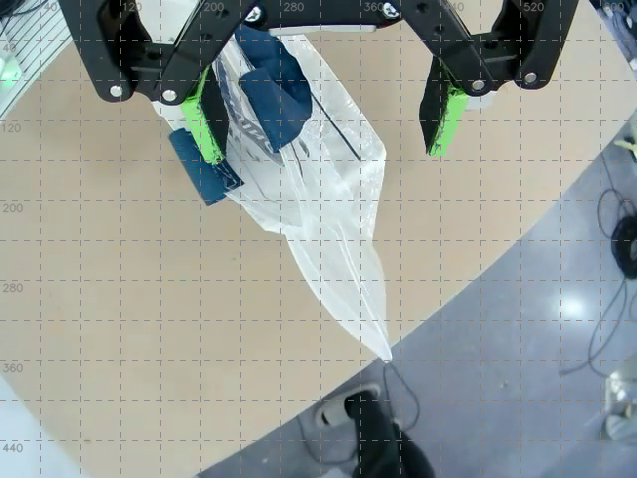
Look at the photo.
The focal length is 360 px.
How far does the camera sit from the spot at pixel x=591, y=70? Roughly 0.416 m from the viewpoint.
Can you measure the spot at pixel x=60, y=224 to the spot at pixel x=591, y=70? Roughly 0.807 m.
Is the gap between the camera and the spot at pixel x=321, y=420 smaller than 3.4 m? Yes.
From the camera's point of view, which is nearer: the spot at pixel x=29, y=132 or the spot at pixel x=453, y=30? The spot at pixel x=453, y=30 is closer to the camera.
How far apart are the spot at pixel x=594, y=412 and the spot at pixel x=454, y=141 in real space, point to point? That's roughly 2.235 m.
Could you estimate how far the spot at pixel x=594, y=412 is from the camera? Roughly 1.543 m.
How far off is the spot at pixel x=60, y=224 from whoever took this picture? The spot at pixel x=60, y=224 sits about 0.381 m away.
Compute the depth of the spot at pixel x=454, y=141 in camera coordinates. About 0.408 m.
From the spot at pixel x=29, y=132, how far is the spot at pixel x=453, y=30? Looks like 0.526 m.
